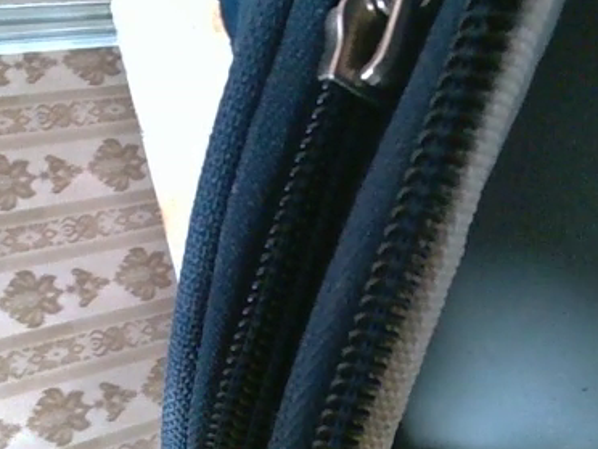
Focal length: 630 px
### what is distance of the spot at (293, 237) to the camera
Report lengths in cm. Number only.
8.0

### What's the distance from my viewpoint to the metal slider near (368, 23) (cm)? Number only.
7.6

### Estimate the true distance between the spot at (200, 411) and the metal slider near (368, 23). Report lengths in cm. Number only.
5.4

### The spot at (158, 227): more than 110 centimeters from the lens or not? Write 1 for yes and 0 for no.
0

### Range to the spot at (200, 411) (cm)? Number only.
8.4

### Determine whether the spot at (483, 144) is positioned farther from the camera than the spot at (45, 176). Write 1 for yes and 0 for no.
0

